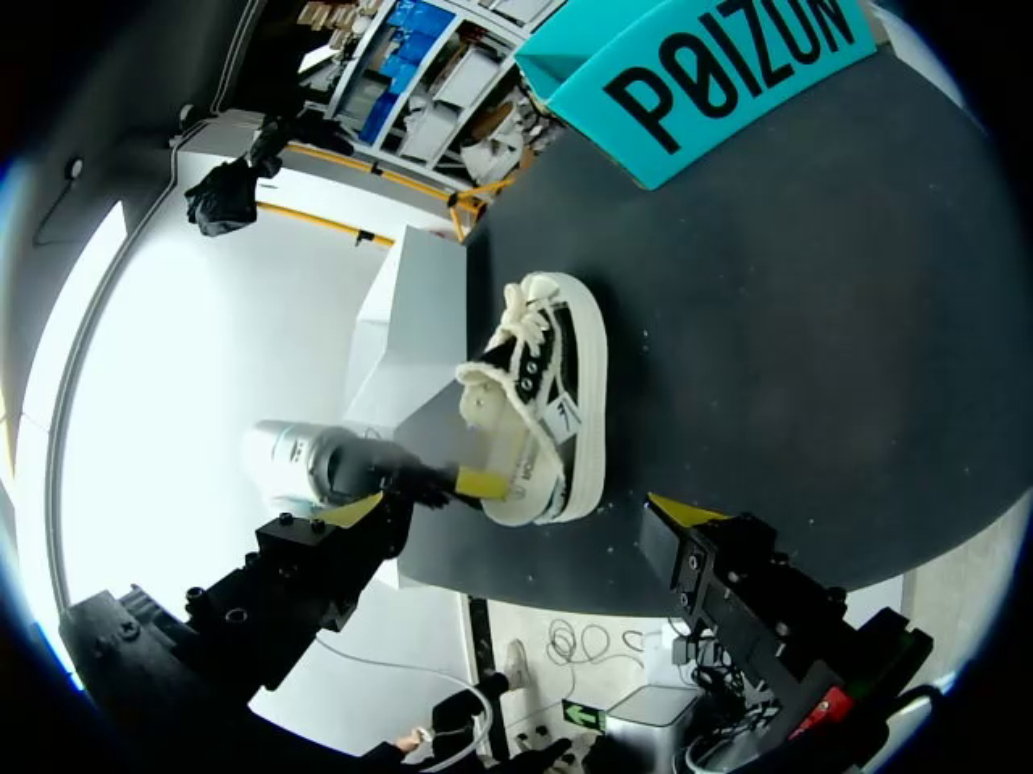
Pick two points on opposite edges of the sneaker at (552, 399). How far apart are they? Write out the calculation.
Physical size ≈ 13.9 cm
Opposite edges: (460, 399), (604, 399)
Size in the image = 604 - 460 = 144 px
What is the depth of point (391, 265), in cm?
66.4
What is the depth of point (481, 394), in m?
0.33
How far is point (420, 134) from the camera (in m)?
1.70
